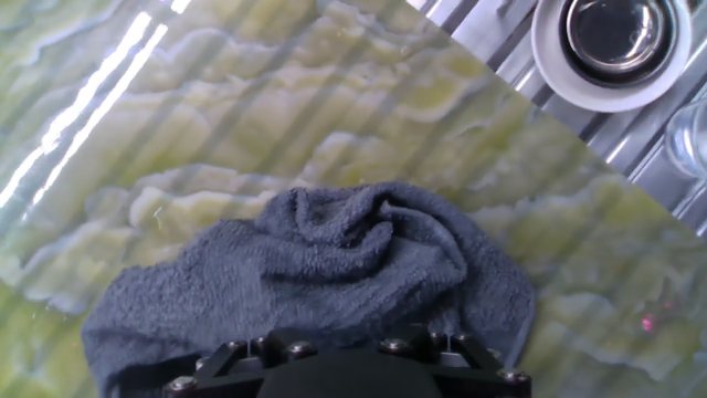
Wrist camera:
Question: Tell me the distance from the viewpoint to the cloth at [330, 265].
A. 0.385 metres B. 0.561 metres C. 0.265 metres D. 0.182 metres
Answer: C.

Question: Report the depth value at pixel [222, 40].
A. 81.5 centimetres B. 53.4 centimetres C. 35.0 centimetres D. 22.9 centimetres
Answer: C.

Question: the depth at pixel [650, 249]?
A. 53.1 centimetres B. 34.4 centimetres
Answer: B.

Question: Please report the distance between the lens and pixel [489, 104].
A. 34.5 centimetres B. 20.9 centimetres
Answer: A.

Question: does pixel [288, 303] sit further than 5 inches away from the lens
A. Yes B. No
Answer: A.

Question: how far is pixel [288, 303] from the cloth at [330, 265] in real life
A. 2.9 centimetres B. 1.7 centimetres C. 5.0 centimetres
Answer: A.

